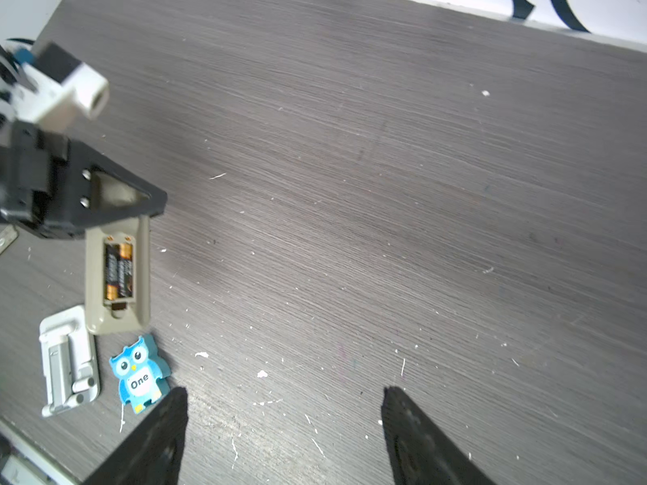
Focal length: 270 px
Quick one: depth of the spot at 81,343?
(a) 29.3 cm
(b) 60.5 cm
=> a
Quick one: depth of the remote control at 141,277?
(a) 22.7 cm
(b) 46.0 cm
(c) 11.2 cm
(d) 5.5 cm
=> a
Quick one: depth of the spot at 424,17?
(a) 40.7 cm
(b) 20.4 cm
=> a
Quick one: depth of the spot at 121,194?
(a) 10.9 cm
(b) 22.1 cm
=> b
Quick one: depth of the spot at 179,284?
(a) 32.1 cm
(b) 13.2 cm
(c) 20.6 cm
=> a
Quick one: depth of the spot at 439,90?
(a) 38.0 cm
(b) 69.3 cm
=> a
